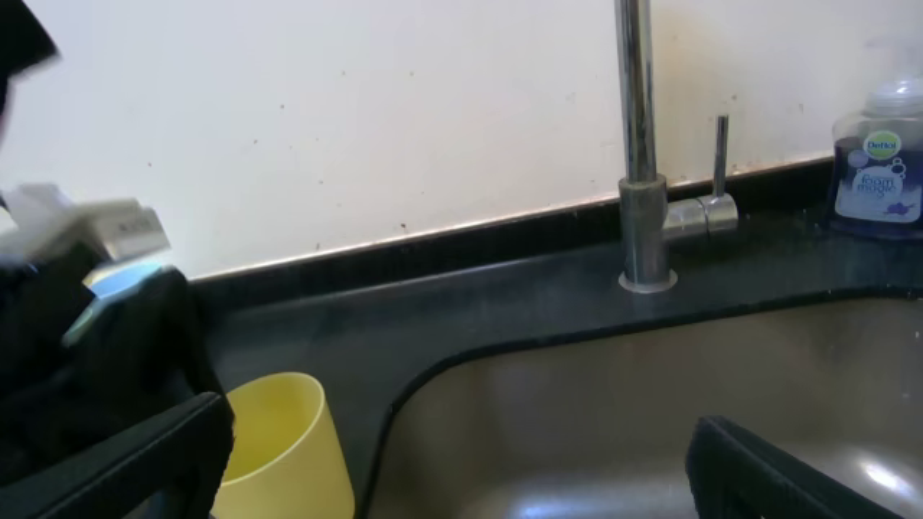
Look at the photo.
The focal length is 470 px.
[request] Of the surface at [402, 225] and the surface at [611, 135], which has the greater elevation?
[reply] The surface at [611, 135]
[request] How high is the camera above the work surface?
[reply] 23.7 centimeters
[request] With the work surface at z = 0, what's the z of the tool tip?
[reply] 16.4 centimeters
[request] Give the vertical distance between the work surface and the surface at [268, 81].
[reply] 22.8 centimeters
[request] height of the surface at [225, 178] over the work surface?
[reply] 14.9 centimeters
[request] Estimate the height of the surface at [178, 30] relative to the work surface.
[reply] 28.8 centimeters
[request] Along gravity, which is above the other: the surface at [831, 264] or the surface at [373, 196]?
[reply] The surface at [373, 196]
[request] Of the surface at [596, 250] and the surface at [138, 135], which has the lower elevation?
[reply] The surface at [596, 250]
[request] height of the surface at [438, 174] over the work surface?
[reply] 10.5 centimeters
